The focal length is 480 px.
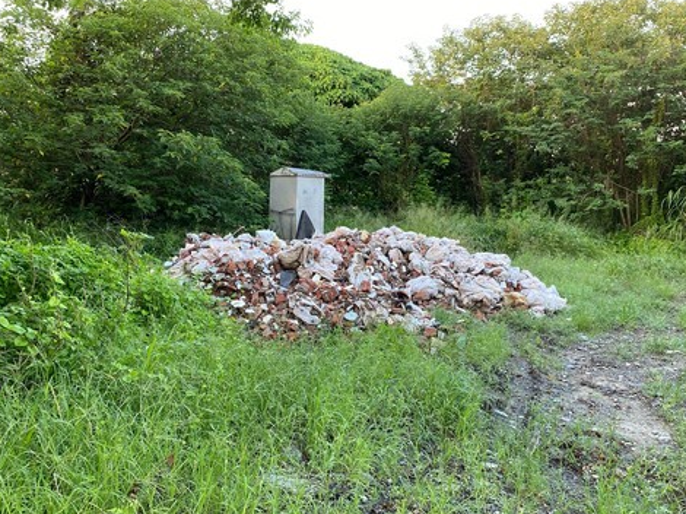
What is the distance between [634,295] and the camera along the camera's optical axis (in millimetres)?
4602

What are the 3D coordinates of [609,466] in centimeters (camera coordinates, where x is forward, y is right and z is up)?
(190, 103, -81)

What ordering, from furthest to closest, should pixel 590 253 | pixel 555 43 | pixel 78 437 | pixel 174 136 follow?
pixel 555 43 > pixel 590 253 > pixel 174 136 > pixel 78 437

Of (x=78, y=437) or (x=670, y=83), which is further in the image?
(x=670, y=83)

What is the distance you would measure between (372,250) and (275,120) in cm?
266

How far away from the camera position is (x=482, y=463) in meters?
1.81

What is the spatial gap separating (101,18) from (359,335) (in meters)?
4.77

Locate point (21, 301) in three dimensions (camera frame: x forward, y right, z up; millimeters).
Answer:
(1967, -1335, -185)

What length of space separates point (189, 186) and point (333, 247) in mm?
2198

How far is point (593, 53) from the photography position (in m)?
7.42

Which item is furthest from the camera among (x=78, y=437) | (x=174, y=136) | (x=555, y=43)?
(x=555, y=43)

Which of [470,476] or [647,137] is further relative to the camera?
[647,137]

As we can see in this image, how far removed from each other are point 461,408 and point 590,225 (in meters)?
6.33

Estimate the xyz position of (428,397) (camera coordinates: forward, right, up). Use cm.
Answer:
(223, 39, -65)

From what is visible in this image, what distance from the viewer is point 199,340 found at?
2460mm

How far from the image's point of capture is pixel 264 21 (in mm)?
5606

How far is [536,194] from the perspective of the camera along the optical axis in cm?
797

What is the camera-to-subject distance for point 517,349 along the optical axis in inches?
128

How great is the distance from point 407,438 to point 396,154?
22.8ft

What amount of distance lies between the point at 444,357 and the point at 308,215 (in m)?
3.08

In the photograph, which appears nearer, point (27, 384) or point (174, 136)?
point (27, 384)

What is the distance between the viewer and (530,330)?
12.1 feet

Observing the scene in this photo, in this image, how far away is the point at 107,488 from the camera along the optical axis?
52.9 inches
